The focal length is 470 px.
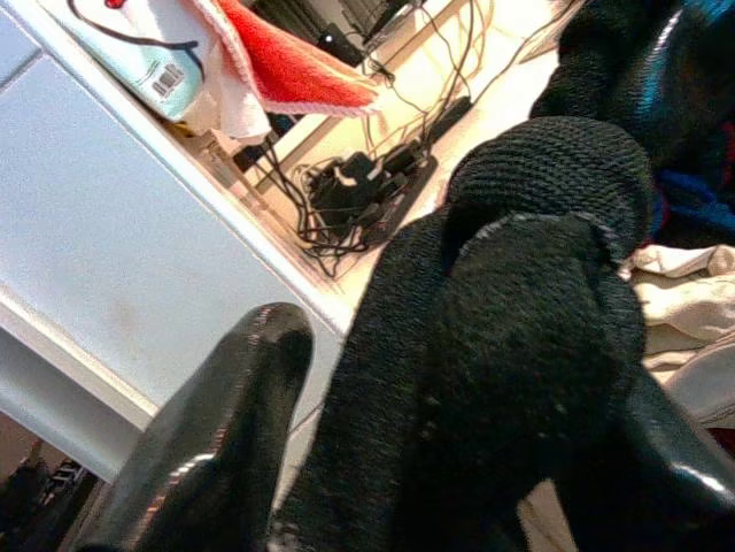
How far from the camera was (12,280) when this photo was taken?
0.27 m

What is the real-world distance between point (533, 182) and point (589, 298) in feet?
0.06

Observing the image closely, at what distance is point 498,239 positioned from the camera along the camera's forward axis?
63 mm

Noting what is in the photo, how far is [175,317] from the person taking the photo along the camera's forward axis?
0.30 metres

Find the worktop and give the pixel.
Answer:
(505, 47)

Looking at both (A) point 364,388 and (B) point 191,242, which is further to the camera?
(B) point 191,242

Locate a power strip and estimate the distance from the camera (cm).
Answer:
[379, 185], 79.8 cm

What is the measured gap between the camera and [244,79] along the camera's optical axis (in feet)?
1.28

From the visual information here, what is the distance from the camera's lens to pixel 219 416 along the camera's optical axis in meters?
0.06

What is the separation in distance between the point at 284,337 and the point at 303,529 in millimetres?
31

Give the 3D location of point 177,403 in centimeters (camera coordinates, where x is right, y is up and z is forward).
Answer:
(-2.8, -1.8, 6.7)

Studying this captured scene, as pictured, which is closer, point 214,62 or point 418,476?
point 418,476

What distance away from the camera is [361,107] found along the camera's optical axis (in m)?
0.45

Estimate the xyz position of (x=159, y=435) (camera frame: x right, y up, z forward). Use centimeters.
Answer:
(-2.9, -2.1, 6.3)

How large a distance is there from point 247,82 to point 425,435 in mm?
398

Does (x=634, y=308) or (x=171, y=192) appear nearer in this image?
(x=634, y=308)

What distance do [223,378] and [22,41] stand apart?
0.30m

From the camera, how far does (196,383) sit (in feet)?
0.23

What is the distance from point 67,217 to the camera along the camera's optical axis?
0.906 ft
